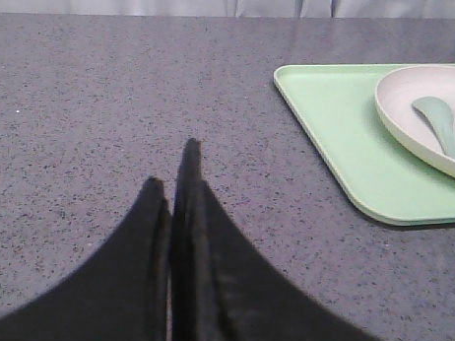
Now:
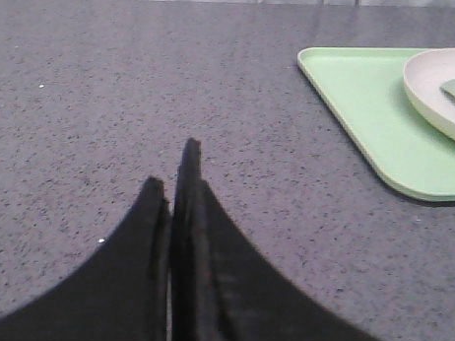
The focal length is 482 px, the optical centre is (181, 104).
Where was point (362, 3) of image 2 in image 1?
[338, 16]
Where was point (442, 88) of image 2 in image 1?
[413, 105]
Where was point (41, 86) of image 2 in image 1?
[18, 111]
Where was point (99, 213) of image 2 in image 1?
[75, 247]
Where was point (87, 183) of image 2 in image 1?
[63, 216]
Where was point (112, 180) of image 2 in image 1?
[89, 213]
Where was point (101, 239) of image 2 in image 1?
hidden
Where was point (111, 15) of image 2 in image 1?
[89, 32]
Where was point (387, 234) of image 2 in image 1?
[357, 261]
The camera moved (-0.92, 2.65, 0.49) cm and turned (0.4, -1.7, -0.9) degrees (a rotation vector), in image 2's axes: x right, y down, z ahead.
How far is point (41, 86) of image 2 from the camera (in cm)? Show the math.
Match in image 1: (18, 111)
Lens distortion: small
With the camera's turn undone = (18, 111) rotated by (-0.4, 1.7, 0.9) degrees = (34, 112)
Shift in y = 112 - 86 = 26 px
Pixels from centre = 112 - 104 = 8 px
Depth = (focal length · move down - pixels from centre · move ahead) / shift = (482 · 2.65 - 8 · 0.49) / 26 = (1277.3 - 3.92) / 26 = 1273.38 / 26 = 49.0 cm
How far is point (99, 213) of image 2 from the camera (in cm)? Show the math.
Match in image 1: (75, 247)
Lens distortion: small
With the camera's turn undone = (75, 247) rotated by (-0.4, 1.7, 0.9) degrees = (87, 248)
Shift in y = 248 - 213 = 35 px
Pixels from centre = 248 - 104 = 144 px
Depth = (focal length · move down - pixels from centre · move ahead) / shift = (482 · 2.65 - 144 · 0.49) / 35 = (1277.3 - 70.56) / 35 = 1206.74 / 35 = 34.5 cm
